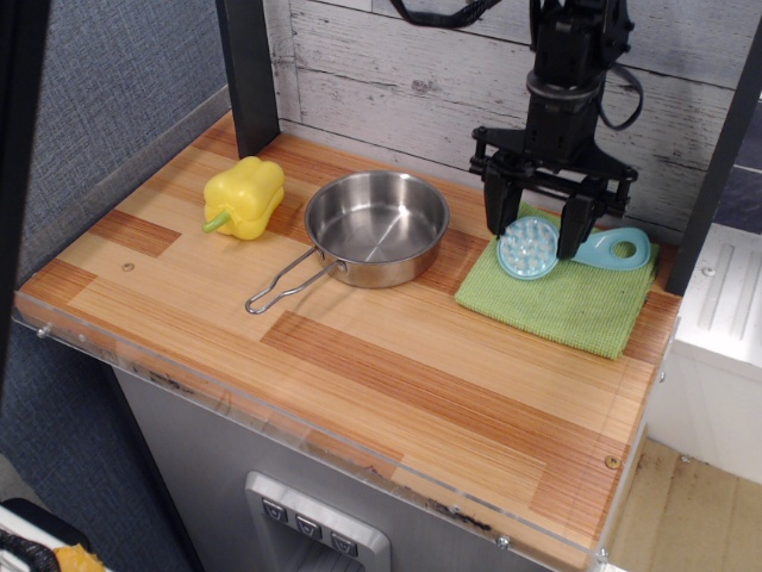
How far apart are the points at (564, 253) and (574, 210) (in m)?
0.034
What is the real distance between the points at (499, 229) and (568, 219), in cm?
5.1
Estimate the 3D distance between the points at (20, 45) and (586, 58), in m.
0.308
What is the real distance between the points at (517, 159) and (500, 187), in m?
0.025
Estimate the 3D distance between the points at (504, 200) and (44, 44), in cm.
34.5
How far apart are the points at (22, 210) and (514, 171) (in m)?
0.341
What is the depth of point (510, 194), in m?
0.468
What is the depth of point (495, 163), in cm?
45.0
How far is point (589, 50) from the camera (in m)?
0.379
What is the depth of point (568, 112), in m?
0.401
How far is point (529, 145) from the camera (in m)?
0.427
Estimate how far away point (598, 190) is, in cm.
42.4
